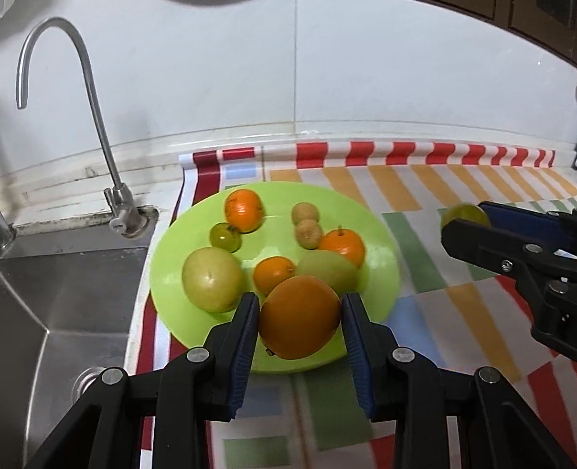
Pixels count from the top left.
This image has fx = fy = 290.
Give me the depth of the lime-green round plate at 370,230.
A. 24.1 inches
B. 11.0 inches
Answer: B. 11.0 inches
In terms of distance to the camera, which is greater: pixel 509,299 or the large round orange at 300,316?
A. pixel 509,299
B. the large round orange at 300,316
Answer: A. pixel 509,299
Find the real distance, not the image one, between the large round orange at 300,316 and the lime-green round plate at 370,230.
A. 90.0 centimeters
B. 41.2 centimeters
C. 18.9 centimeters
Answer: C. 18.9 centimeters
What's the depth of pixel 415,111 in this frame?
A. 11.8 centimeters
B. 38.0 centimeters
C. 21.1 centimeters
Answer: B. 38.0 centimeters
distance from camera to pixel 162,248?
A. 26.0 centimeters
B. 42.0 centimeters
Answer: A. 26.0 centimeters
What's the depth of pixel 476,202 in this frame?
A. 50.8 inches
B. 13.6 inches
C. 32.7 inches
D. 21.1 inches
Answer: B. 13.6 inches
